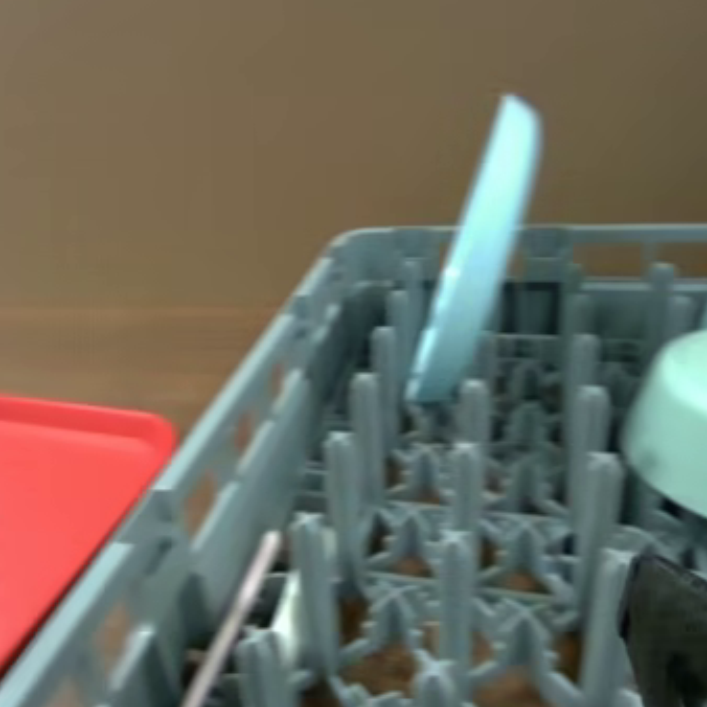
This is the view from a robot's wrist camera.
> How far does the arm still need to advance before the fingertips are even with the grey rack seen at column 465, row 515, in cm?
~16.2 cm.
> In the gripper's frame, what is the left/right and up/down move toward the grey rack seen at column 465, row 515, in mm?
70 mm to the right, then 120 mm down.
